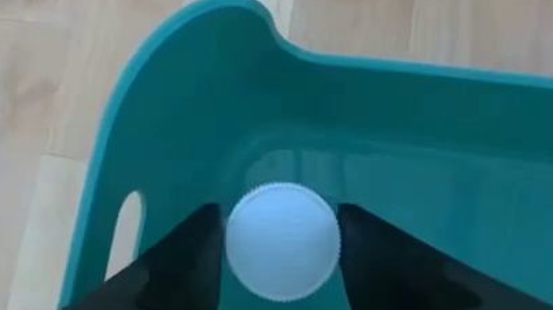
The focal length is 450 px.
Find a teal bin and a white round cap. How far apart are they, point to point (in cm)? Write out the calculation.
Teal bin: pixel (516, 165), depth ≈ 15.6 cm
White round cap: pixel (281, 227), depth ≈ 9.8 cm
Offset across the image ≈ 8.9 cm
Depth offset = 15.6 - 9.8 = 5.8 cm
Total distance = √(offset across the image² + depth offset²) = √(8.9² + 5.8²) = 10.6 cm
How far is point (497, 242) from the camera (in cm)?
15.4
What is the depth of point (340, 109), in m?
0.145
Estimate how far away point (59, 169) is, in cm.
18.1
